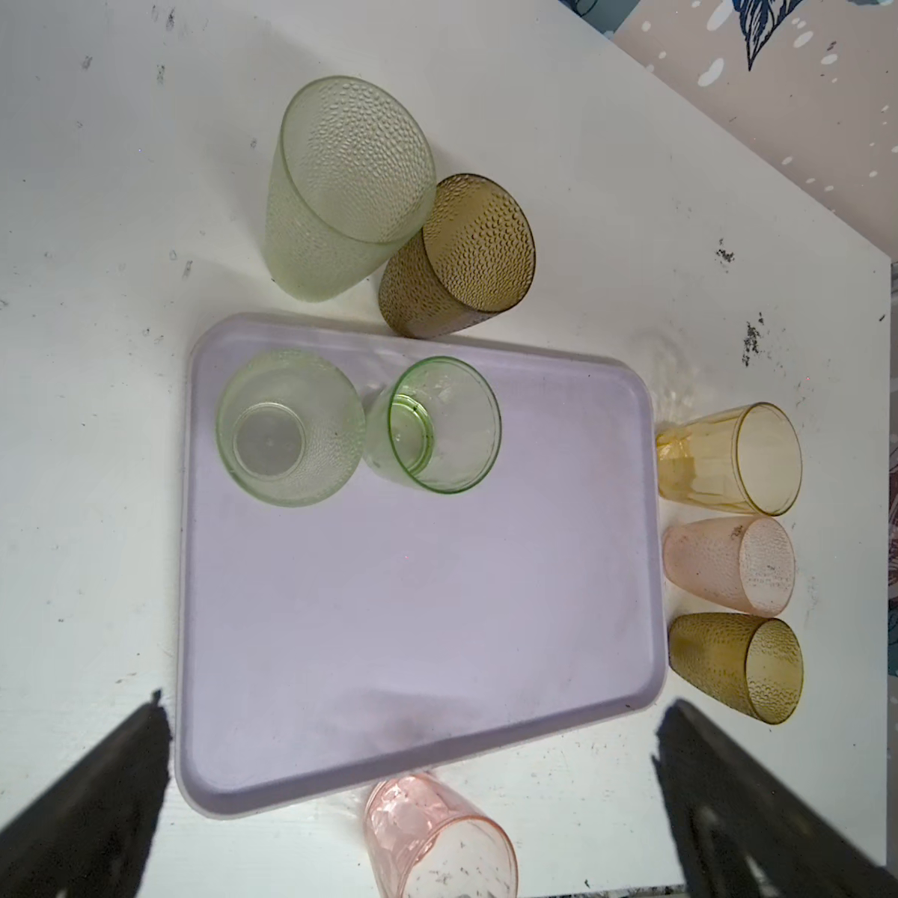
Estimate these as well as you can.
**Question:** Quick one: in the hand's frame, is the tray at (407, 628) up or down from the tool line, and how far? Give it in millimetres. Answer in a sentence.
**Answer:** The gripper's vertical error to the tray at (407, 628), expressed in its own frame, is 177 mm down.

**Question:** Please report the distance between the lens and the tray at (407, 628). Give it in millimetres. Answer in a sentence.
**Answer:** The estimated depth of the tray from the camera is 346 mm.

